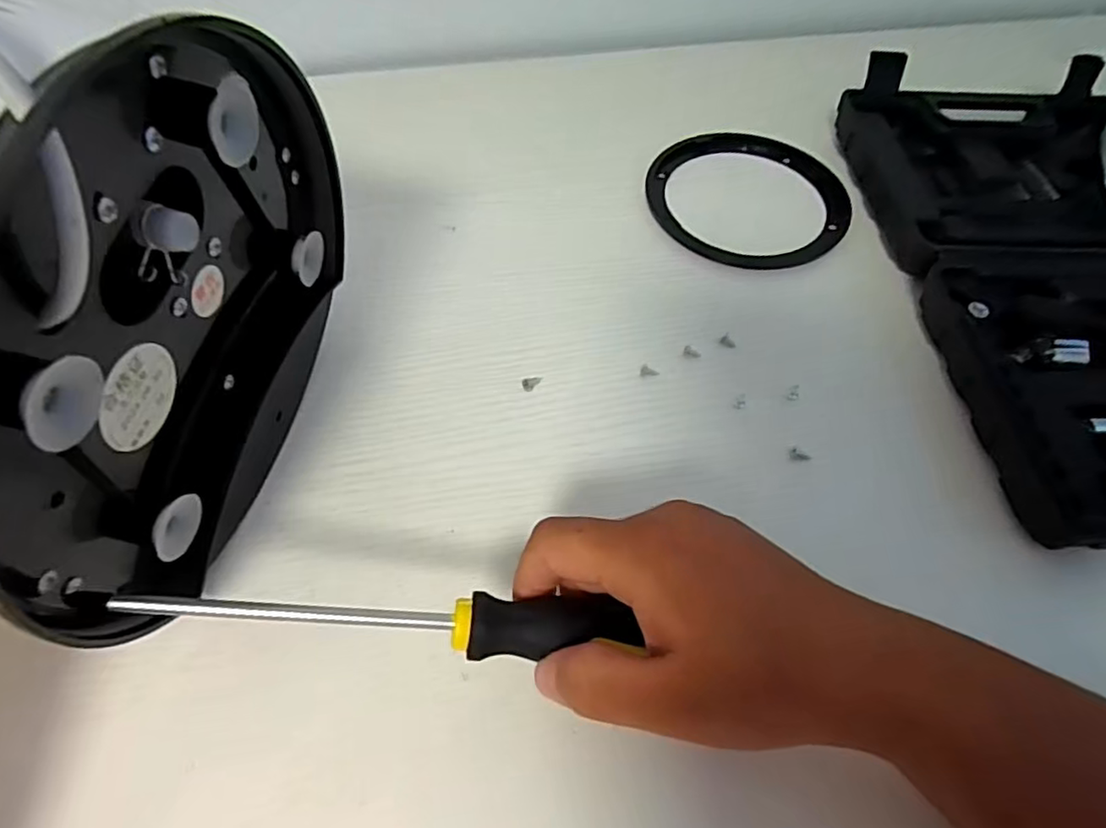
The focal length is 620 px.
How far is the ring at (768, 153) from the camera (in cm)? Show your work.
Endpoints: (645, 179), (850, 224)
Real size ≈ 14.0 cm
Size in pixels = √((850 − 645)² + (224 − 179)²) = 210 px
Distance from the camera = focal length × real size / size in pixels = 620 × 14.0 / 210 = 41.3 cm
